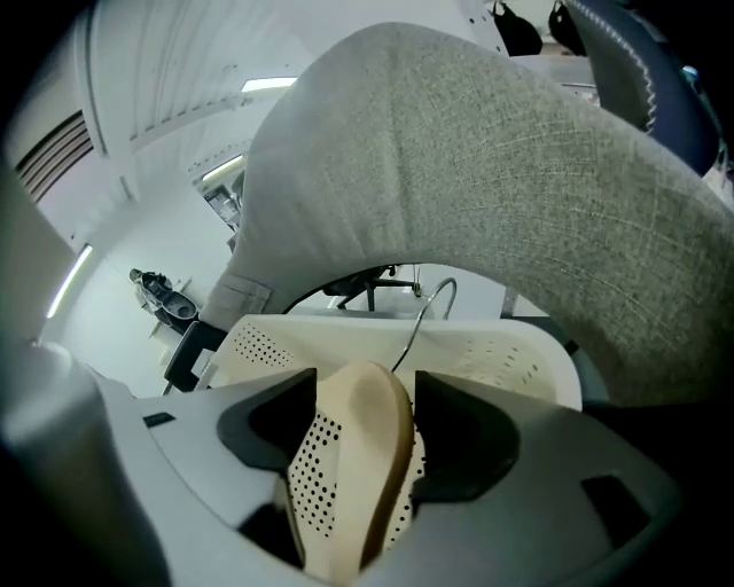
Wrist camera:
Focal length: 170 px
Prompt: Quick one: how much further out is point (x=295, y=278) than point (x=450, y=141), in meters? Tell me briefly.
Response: My estimate is 0.175 m.

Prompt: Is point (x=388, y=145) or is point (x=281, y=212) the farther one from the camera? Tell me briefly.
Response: I think point (x=281, y=212).

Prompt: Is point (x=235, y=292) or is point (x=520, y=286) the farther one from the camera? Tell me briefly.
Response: Point (x=235, y=292) is the farther one.

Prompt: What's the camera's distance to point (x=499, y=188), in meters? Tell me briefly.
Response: Roughly 0.085 m.

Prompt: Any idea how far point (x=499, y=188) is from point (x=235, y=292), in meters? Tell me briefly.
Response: Around 0.333 m, point to point.

